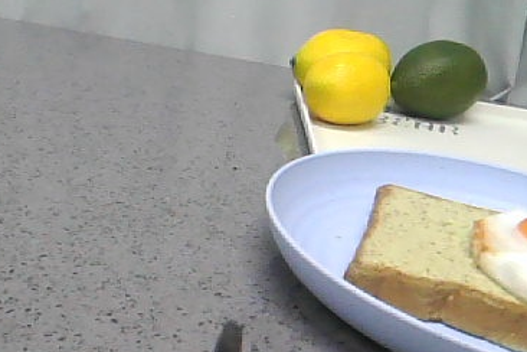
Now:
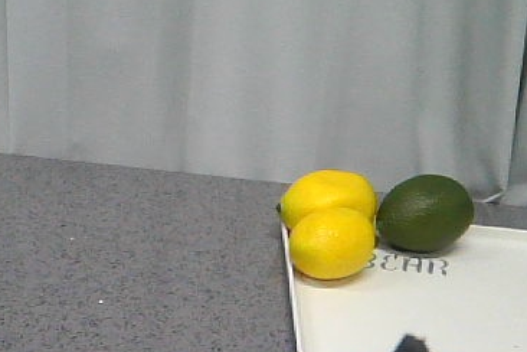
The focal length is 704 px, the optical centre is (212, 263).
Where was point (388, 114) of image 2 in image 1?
[401, 0]
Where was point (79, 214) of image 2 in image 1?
[89, 64]
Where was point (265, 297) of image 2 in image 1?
[278, 131]
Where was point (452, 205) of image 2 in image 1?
[465, 66]
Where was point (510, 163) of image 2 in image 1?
[519, 59]
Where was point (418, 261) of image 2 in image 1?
[429, 124]
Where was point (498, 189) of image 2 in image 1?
[507, 85]
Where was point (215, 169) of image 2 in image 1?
[224, 50]
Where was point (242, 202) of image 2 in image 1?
[252, 75]
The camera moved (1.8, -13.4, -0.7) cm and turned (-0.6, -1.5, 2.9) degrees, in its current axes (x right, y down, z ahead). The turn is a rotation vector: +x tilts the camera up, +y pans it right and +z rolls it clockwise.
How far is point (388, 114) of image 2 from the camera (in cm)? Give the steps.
Match in image 1: (401, 0)
Lens distortion: small
Corrected for the turn = (401, 0) rotated by (0.6, 1.5, -2.9) degrees = (408, -20)
Parallax in y = -20 - 114 = -134 px
Pixels from centre = -20 - 263 = -283 px
Depth = (focal length * move down - pixels from centre * move ahead) / parallax = (704 * (-13.4) - (-283) * (-0.7)) / (-134) = (-9433.6 - 198.1) / (-134) = -9631.7 / (-134) = 71.9 cm
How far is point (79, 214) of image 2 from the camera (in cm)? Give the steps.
Match in image 1: (89, 64)
Lens distortion: small
Corrected for the turn = (89, 64) rotated by (0.6, 1.5, -2.9) degrees = (98, 63)
Parallax in y = 63 - 214 = -151 px
Pixels from centre = 63 - 263 = -200 px
Depth = (focal length * move down - pixels from centre * move ahead) / parallax = (704 * (-13.4) - (-200) * (-0.7)) / (-151) = (-9433.6 - 140) / (-151) = -9573.6 / (-151) = 63.4 cm
